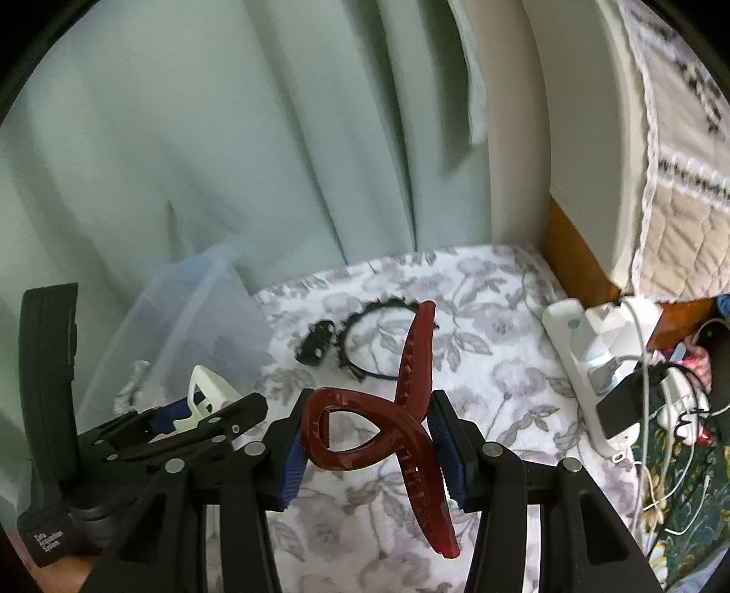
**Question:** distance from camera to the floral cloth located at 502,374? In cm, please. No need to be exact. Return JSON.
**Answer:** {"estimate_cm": 28}

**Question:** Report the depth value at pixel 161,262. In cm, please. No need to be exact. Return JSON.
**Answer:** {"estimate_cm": 40}

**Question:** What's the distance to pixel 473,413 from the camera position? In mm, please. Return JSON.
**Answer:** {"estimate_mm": 262}

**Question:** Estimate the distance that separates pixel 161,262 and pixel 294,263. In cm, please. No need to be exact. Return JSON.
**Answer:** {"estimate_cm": 26}

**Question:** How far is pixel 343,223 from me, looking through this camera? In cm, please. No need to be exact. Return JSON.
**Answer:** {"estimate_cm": 39}

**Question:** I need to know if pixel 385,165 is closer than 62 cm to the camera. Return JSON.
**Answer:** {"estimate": true}

